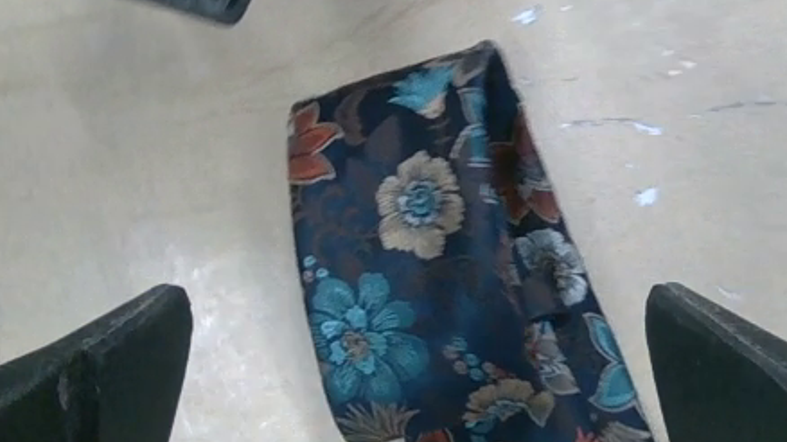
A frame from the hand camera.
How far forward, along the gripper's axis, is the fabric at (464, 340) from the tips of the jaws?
9 millimeters

